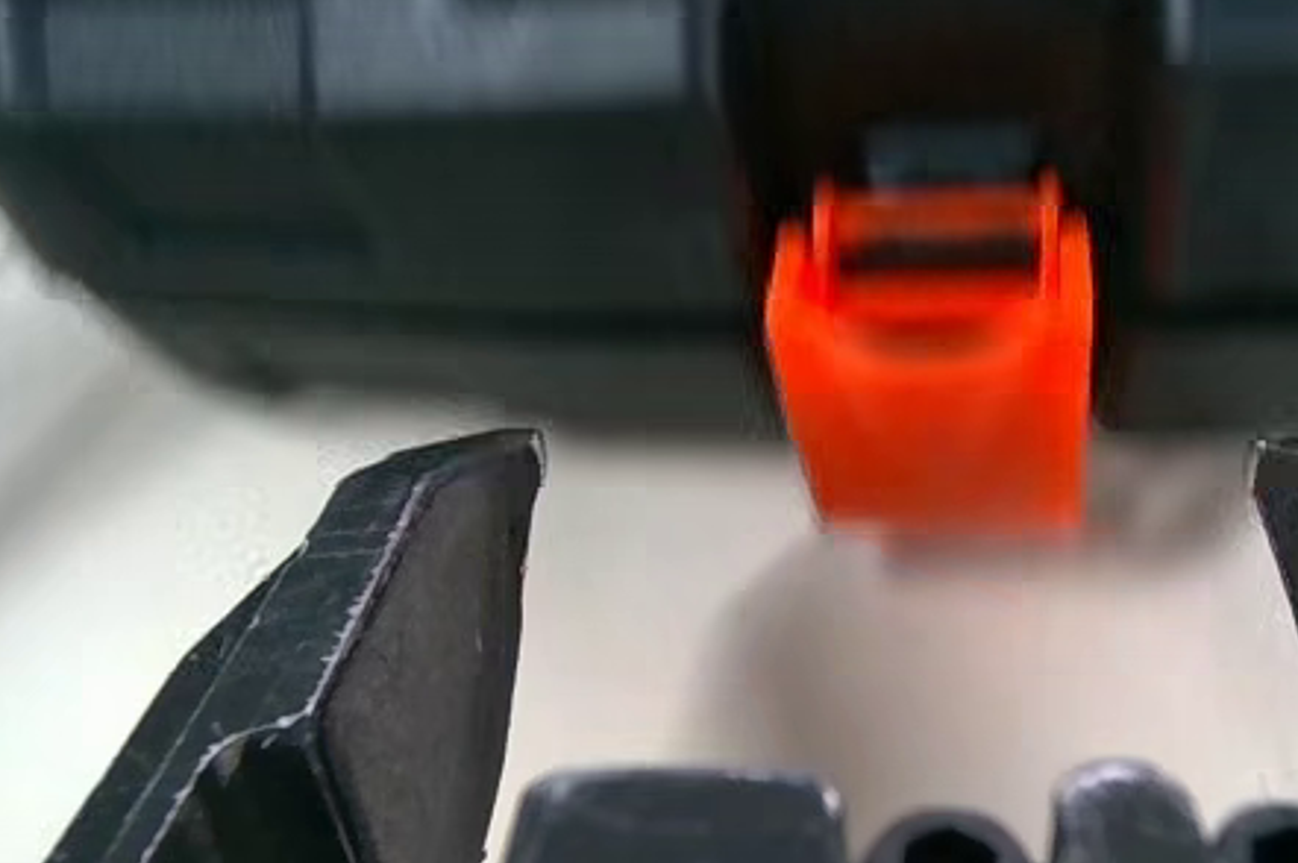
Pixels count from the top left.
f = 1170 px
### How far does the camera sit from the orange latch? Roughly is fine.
95 mm.

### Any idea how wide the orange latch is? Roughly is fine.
26 mm.

